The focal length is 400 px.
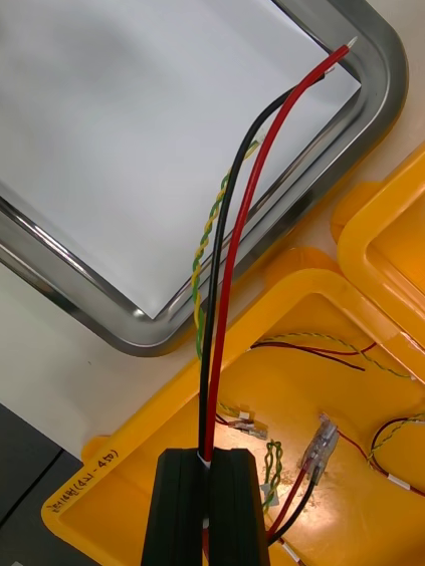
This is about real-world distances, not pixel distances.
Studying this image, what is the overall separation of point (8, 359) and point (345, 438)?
0.970ft

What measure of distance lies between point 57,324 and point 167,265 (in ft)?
0.369

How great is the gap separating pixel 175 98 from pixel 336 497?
0.355 meters

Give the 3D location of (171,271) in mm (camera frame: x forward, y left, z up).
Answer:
(292, 30, 9)

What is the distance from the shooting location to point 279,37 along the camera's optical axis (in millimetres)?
226

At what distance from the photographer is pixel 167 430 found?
1.149 ft

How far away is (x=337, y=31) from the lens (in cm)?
21.0

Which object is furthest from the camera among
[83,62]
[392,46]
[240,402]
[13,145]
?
[240,402]

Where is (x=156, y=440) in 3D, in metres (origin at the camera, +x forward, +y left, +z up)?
(0.357, 0.050, -0.140)

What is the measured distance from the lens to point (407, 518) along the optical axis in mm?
360

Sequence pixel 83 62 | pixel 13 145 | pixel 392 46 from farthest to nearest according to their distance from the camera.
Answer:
pixel 13 145, pixel 83 62, pixel 392 46

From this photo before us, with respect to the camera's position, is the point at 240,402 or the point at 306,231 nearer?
the point at 306,231

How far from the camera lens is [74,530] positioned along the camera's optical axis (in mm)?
318

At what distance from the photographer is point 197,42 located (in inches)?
9.12

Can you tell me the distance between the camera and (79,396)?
35.5cm

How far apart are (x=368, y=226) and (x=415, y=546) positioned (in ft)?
1.112

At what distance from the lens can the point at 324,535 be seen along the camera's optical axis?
0.379m

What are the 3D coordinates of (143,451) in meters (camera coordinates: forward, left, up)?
(0.364, 0.063, -0.153)

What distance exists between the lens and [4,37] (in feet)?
0.793

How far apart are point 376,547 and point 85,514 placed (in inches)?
10.58

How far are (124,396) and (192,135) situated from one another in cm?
22.6

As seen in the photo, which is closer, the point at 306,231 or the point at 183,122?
the point at 183,122

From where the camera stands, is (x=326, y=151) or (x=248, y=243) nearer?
(x=326, y=151)
